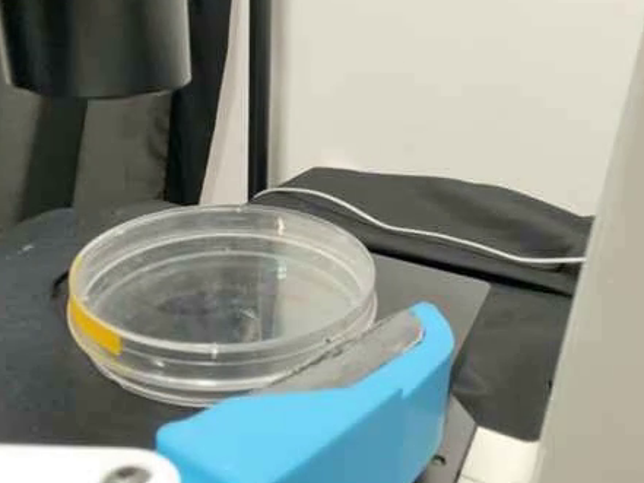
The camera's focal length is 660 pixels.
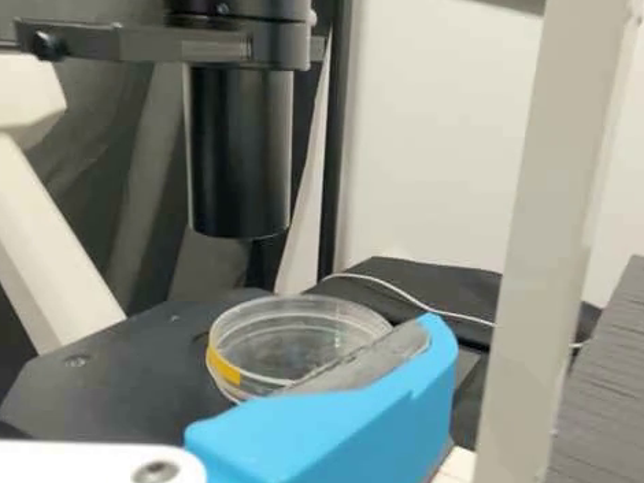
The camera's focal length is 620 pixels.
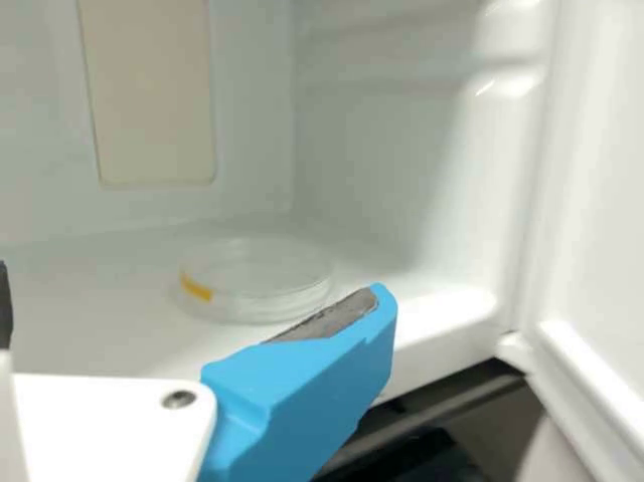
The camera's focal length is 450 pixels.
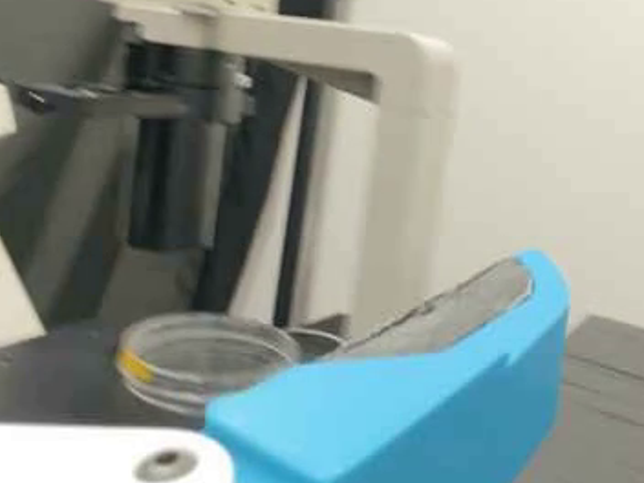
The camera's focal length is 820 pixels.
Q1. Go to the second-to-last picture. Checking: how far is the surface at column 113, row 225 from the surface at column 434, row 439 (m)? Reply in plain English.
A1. ~0.325 m

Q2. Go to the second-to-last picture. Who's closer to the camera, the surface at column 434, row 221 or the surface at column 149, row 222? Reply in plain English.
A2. Pretty sure it's the surface at column 434, row 221.

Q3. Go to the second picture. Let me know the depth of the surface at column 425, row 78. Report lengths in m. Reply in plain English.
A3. That's 0.873 m.

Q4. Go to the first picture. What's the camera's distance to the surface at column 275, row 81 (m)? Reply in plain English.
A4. Looks like 0.861 m.

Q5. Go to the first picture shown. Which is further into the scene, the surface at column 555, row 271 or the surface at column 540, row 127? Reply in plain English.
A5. The surface at column 540, row 127, I'd say.

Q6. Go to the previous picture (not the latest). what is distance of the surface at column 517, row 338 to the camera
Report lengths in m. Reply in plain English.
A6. Around 0.274 m.

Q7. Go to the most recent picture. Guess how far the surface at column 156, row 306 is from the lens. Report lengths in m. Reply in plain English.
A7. The depth is 1.228 m.

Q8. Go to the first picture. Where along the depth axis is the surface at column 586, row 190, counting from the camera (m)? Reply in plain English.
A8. About 0.736 m from the camera.

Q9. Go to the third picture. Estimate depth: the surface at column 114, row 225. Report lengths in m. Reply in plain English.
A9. Depth: 0.417 m.

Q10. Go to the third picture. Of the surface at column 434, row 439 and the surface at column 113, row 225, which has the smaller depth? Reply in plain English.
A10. It looks like the surface at column 434, row 439 is nearer.

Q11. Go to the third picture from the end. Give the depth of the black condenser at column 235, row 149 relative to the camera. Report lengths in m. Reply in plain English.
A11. Approximately 0.241 m.

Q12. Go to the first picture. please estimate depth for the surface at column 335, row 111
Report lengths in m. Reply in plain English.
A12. Close to 0.839 m.

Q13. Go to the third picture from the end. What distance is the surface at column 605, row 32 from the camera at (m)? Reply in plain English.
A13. Looks like 0.162 m.

